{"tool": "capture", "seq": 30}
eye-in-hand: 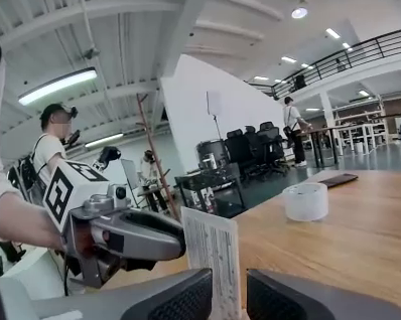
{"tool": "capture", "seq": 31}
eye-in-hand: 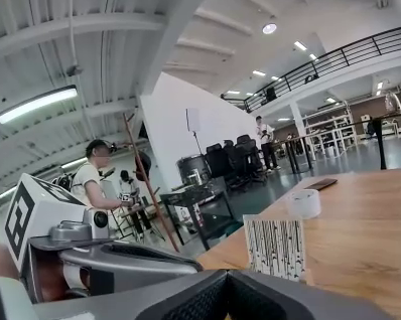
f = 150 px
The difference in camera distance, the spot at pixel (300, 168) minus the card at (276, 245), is 3000mm.
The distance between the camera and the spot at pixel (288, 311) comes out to 35mm.
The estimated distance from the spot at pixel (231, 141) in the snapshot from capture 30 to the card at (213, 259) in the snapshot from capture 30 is 3126mm.
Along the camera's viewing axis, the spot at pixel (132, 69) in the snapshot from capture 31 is 2348mm out.
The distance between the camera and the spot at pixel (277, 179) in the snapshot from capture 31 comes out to 2906mm.
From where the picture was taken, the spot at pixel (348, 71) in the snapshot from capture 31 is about 3247mm away.
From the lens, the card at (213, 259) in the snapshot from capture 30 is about 101mm away.
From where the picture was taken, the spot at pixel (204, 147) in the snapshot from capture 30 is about 2984mm away.
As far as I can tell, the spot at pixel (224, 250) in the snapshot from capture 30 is 91mm from the camera.
